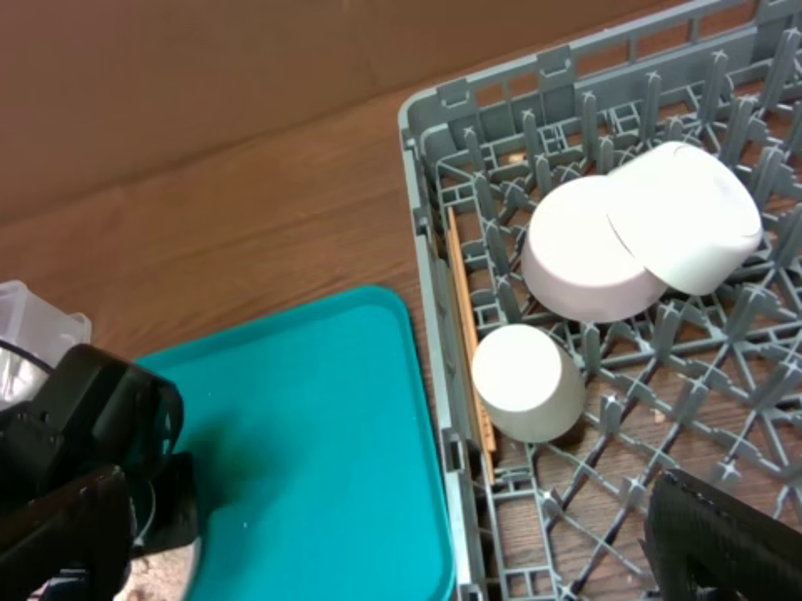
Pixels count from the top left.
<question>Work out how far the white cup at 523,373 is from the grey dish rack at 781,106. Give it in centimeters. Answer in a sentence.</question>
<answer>The straight-line distance between the white cup at 523,373 and the grey dish rack at 781,106 is 38.1 cm.</answer>
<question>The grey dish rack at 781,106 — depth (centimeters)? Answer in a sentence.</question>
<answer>The depth at the grey dish rack at 781,106 is 48.7 cm.</answer>
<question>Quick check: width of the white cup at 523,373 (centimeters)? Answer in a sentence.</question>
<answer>To grasp the white cup at 523,373, the gripper must open about 6.1 cm.</answer>
